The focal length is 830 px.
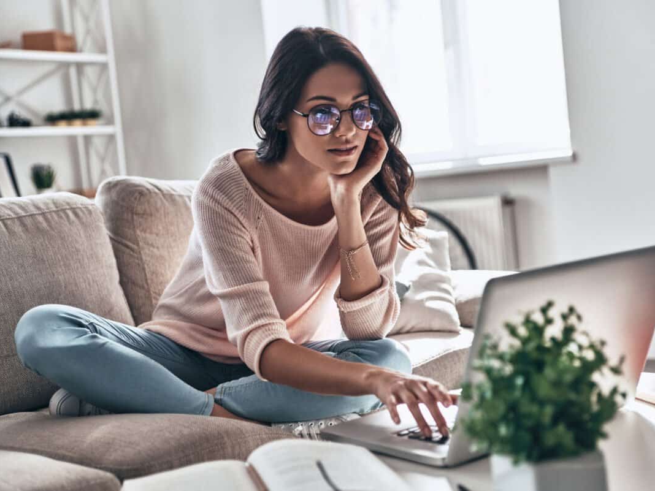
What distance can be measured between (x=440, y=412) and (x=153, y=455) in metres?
0.44

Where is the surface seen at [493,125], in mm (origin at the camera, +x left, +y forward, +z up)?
(-825, 4140, 598)

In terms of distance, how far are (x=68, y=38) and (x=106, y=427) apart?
13.1 ft

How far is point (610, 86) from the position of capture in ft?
11.3

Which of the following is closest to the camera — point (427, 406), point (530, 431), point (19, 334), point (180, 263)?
point (530, 431)

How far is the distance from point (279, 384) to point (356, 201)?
43cm

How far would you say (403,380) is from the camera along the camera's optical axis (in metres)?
1.12

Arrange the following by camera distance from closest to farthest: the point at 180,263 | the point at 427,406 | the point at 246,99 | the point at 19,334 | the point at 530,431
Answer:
the point at 530,431
the point at 427,406
the point at 19,334
the point at 180,263
the point at 246,99

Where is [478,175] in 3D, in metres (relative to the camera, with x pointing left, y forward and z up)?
(-0.73, 4.06, 0.34)

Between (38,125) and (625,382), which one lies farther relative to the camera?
(38,125)

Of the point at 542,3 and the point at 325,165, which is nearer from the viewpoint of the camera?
the point at 325,165

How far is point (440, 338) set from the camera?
2.25m

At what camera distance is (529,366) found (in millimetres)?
619

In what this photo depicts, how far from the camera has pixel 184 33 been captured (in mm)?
5052

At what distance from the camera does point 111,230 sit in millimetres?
2072

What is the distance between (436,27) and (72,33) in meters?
2.30

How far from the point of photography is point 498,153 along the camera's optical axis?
4105 millimetres

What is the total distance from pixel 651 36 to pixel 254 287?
2474mm

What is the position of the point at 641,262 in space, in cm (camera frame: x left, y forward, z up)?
(-38, 99, -2)

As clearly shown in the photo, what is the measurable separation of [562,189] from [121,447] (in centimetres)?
279

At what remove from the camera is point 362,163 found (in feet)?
5.82

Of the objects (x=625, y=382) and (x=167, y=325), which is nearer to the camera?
(x=625, y=382)

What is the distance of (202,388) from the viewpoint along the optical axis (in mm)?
1789
